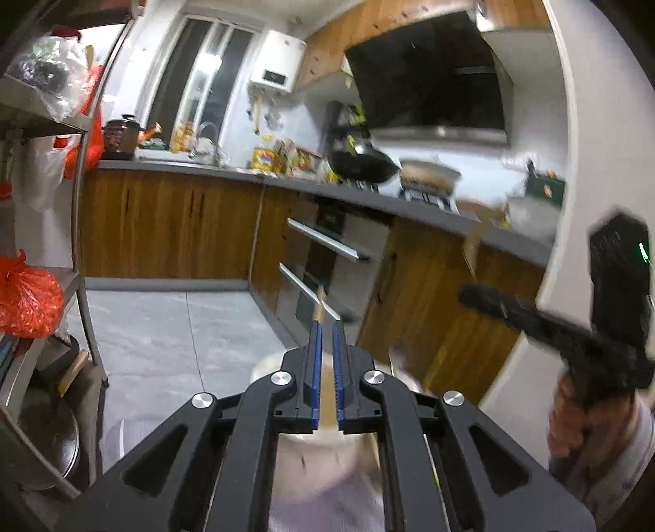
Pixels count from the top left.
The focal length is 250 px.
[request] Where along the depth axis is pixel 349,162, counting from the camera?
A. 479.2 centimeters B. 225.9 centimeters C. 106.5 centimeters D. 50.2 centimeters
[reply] C
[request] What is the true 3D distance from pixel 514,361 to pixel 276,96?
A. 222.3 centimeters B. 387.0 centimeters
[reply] A
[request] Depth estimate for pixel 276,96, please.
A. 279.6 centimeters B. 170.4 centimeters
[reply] B
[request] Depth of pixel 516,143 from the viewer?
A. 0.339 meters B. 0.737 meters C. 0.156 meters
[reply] B
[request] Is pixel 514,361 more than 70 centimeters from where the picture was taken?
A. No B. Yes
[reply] A
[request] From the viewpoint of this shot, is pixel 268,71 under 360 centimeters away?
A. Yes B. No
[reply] A
